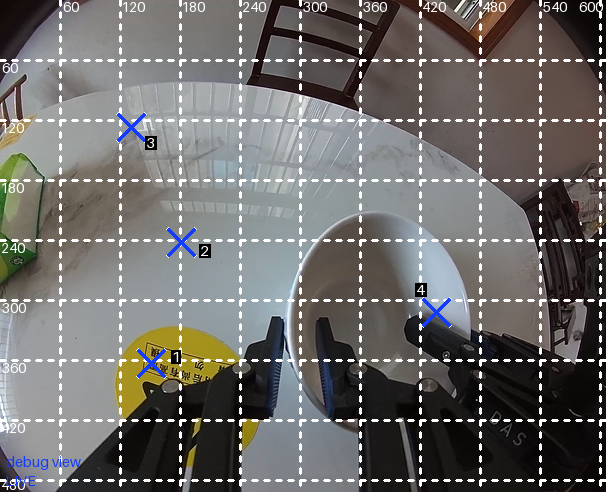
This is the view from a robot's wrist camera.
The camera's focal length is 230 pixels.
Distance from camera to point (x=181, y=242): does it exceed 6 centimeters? Yes.
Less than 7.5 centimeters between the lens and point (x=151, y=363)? No.
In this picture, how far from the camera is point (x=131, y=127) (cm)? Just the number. 16.4
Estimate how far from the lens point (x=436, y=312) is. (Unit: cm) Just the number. 13.3
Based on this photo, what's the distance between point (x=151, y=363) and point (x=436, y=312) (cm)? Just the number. 18.8
